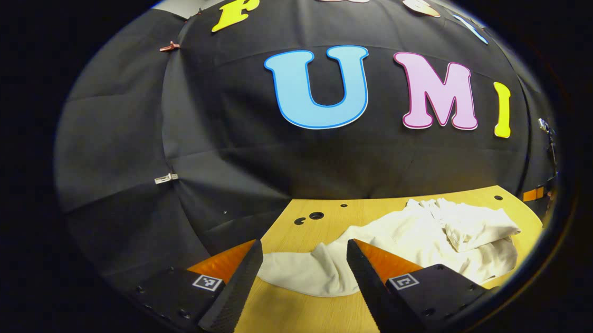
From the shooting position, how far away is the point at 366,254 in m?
0.105

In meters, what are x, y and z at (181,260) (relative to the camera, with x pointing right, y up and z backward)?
(-0.504, -0.455, -0.494)

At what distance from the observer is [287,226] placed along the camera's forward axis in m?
0.555

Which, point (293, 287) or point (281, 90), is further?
point (281, 90)

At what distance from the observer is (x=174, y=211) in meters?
0.536

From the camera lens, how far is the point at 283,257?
38.9 cm

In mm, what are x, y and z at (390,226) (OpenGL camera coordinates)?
(292, -215, -442)

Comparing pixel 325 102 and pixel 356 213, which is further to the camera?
pixel 356 213

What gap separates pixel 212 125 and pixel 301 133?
1.220ft

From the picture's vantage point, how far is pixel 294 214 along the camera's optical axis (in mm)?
638

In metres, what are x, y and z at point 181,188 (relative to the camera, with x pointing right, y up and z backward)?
(-0.480, -0.105, -0.584)

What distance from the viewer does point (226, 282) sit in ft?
0.229

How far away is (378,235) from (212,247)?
0.671m

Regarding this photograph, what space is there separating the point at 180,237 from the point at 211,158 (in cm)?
41.6

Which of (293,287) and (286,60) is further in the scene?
(286,60)

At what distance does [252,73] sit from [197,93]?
27.5cm

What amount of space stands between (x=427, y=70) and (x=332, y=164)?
527 millimetres

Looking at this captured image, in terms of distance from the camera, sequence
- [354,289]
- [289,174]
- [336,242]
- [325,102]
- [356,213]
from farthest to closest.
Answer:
[289,174] > [356,213] > [325,102] > [336,242] > [354,289]

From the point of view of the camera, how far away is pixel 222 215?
68.9 cm

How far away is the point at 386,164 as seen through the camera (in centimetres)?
54.2

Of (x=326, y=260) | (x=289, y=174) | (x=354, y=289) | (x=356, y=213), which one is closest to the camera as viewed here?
(x=354, y=289)

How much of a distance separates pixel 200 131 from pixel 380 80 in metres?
0.704

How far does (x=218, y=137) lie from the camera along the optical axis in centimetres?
63.4
